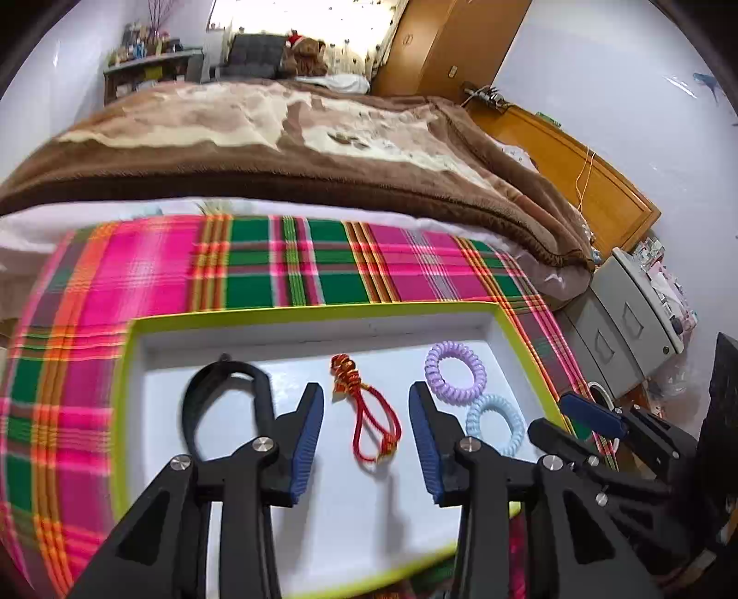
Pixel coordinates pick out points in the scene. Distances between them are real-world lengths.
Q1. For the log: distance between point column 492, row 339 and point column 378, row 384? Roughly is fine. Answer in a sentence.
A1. As the crow flies, point column 492, row 339 to point column 378, row 384 is 121mm.

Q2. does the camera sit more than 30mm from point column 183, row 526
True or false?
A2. true

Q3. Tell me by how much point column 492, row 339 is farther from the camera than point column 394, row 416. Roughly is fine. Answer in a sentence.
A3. The extra depth of point column 492, row 339 over point column 394, row 416 is 71mm.

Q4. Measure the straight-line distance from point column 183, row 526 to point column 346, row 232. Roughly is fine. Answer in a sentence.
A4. The segment joining point column 183, row 526 and point column 346, row 232 has a length of 272mm.

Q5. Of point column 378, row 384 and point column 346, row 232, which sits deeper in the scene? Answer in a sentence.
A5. Given point column 378, row 384 and point column 346, row 232, the farther one from the lens is point column 346, row 232.

